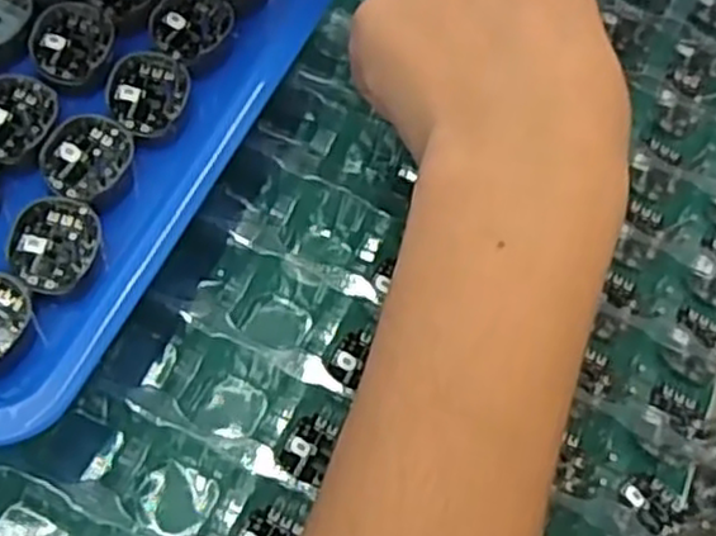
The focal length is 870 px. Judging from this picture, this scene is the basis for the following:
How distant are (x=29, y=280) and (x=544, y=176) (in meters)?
0.142

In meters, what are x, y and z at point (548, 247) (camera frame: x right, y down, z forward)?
(0.043, -0.005, 0.204)

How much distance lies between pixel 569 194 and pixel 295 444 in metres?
0.114

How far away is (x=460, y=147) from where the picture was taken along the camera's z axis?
8.51 inches

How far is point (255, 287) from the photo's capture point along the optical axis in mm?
289

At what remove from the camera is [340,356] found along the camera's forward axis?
278 millimetres

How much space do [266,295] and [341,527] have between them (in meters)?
0.116

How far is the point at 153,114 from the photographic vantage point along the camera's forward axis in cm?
27.2

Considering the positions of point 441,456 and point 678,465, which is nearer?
point 441,456

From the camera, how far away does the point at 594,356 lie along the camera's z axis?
292mm

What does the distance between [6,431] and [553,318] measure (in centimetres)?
13.5

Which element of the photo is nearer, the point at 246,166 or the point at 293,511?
the point at 293,511

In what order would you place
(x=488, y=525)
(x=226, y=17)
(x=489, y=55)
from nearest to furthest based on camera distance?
(x=488, y=525) < (x=489, y=55) < (x=226, y=17)

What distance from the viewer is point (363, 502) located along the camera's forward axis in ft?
0.610

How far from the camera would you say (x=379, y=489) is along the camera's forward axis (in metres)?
0.186

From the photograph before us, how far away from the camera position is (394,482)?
0.186m

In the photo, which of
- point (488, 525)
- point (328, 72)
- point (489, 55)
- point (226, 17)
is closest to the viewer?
point (488, 525)

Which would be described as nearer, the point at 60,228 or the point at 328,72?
the point at 60,228

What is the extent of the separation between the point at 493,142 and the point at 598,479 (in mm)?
117

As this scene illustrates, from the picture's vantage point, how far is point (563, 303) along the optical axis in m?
0.201

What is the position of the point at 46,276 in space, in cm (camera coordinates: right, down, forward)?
(-8.9, 0.3, 24.4)

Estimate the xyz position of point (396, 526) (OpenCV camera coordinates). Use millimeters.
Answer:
(8, 53, 182)

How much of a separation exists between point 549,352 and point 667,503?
0.106m
